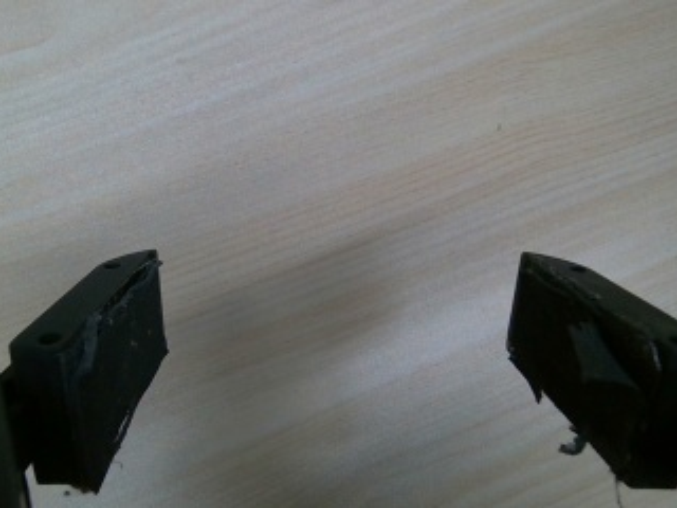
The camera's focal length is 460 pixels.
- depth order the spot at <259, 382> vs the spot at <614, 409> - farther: spot at <259, 382>
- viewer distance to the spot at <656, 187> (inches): 6.4
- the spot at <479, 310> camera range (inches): 5.7
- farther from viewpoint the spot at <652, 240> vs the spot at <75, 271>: spot at <652, 240>
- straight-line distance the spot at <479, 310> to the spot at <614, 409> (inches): 2.8
